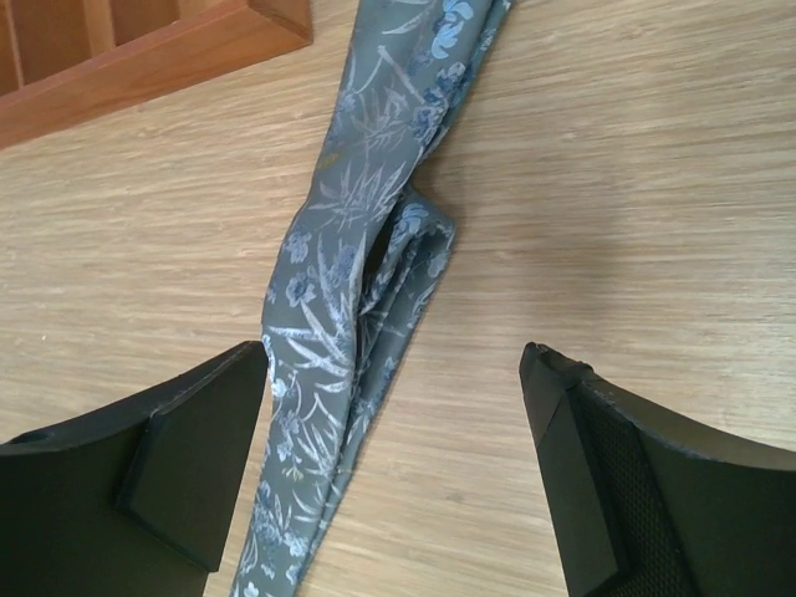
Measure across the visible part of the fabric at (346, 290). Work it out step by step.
Physical span ≈ 7.4 cm
Opposite edges: (276, 267), (421, 314)
Span in pixels = √((421 - 276)² + (314 - 267)²) = 152 px
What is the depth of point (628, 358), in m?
0.205
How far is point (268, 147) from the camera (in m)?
0.271
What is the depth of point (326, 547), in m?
0.291
